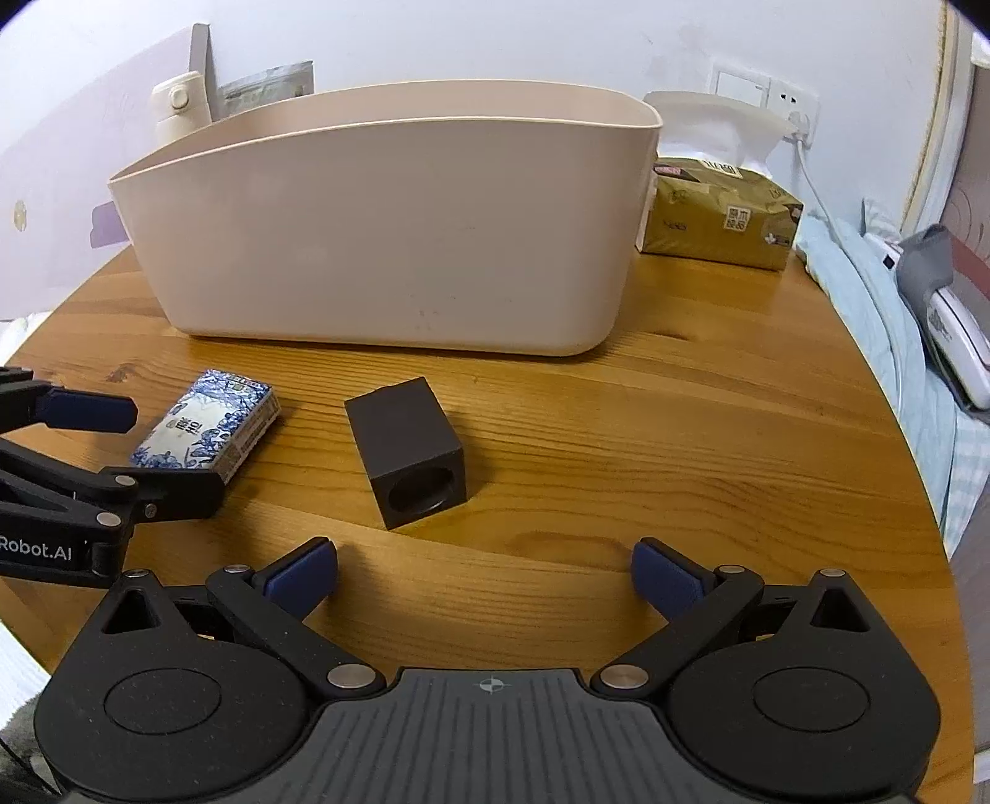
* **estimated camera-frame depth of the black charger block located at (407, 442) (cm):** 15.2
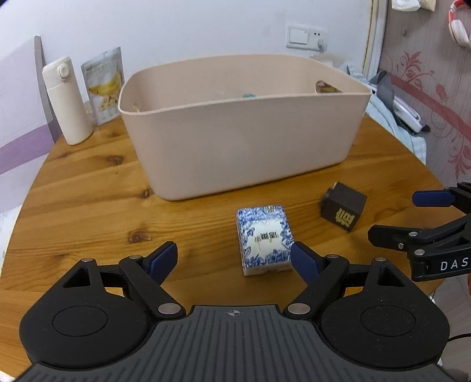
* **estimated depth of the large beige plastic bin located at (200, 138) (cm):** 18.2
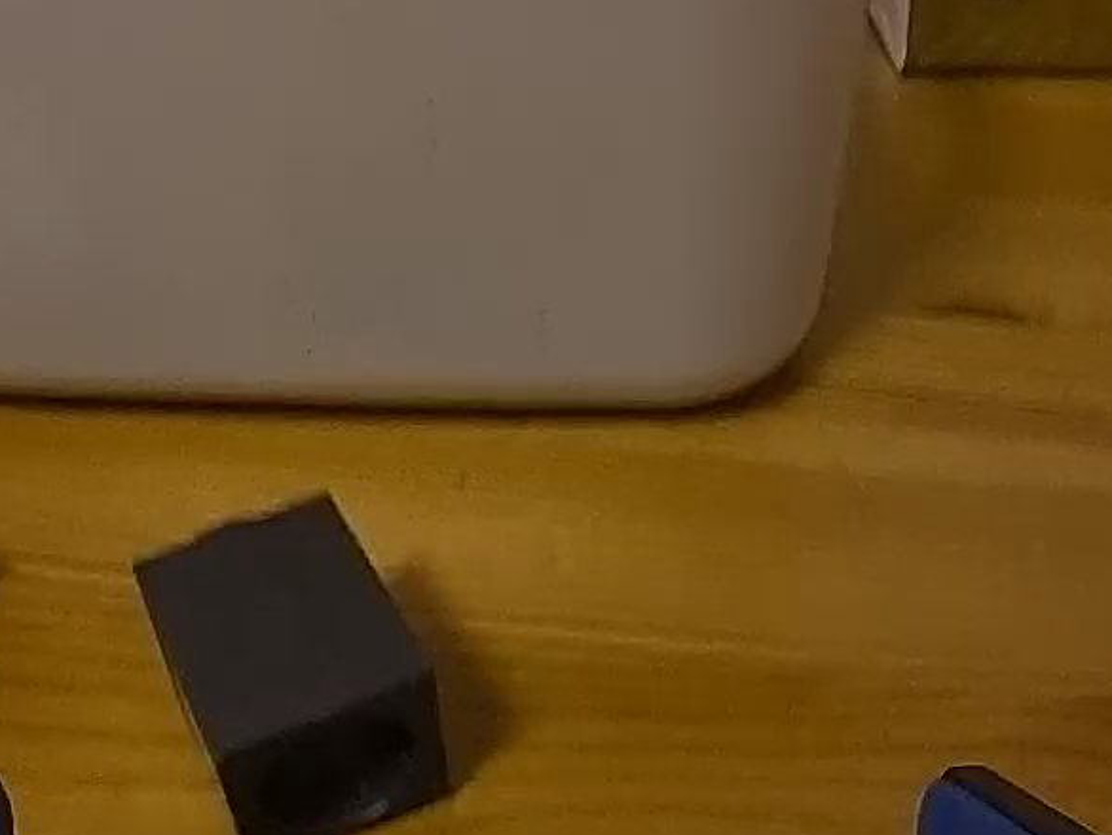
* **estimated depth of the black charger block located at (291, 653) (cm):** 19.3
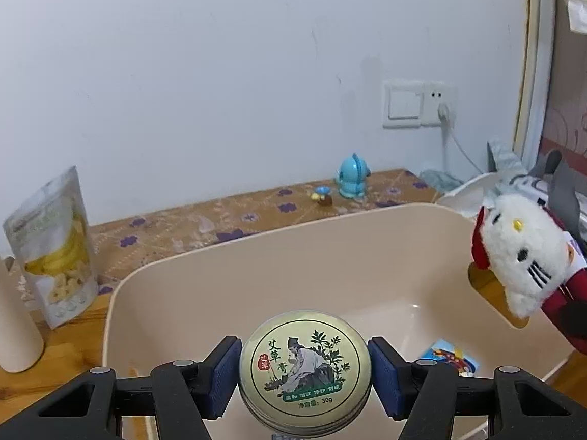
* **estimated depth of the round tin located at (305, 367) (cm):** 13.0
